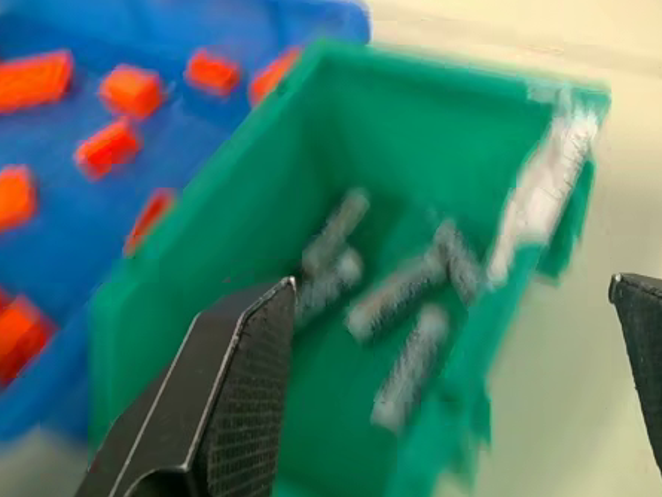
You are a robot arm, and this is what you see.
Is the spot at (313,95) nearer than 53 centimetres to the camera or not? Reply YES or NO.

YES

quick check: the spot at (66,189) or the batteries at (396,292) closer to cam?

the batteries at (396,292)

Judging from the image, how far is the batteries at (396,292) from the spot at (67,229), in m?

roughly 0.180 metres

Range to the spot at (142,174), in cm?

Close to 32.2 centimetres.

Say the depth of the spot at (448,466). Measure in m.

Approximately 0.148 metres.

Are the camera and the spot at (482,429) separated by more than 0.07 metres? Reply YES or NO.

YES

